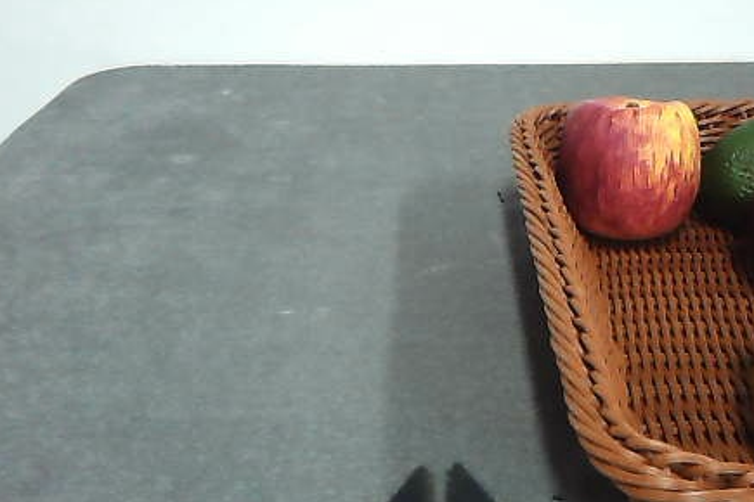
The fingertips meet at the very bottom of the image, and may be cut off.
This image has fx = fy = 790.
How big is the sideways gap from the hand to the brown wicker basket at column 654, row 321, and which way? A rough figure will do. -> 0.09 meters right
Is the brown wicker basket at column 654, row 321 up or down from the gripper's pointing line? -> down
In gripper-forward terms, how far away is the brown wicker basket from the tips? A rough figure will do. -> 0.22 meters
